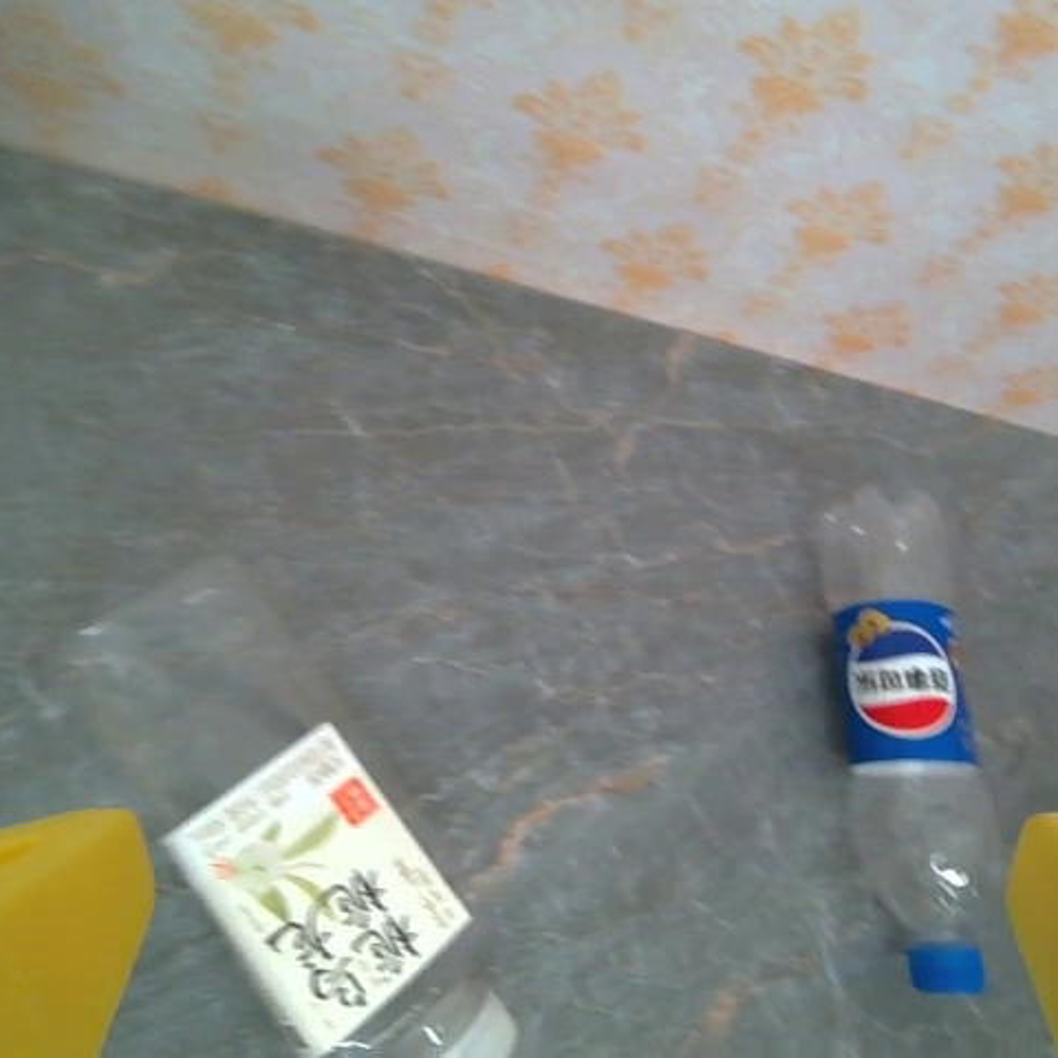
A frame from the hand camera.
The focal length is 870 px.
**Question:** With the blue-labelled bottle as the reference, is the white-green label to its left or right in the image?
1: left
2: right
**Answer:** 1

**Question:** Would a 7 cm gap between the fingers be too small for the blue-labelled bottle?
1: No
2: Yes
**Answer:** 1

